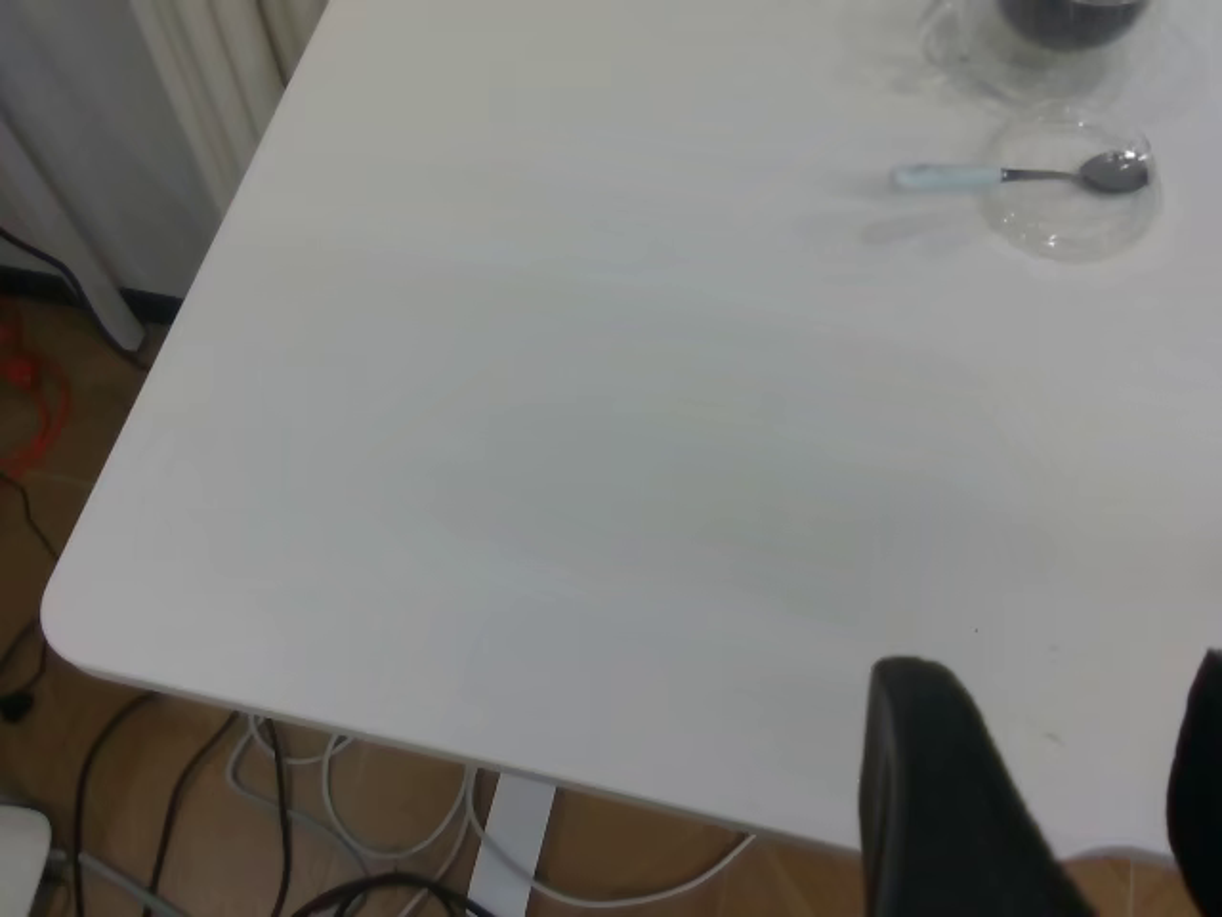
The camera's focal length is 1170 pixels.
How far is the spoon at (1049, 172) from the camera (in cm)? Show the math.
Actual size: about 12.4 cm
Edge pixels: (892, 172), (1148, 172)
Size in pixels = 1148 - 892 = 256 px
Distance = focal length * actual size / size in pixels = 1170 * 12.4 / 256 = 56.7 cm
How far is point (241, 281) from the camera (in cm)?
56.9
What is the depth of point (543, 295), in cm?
56.1
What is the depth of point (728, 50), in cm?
62.2
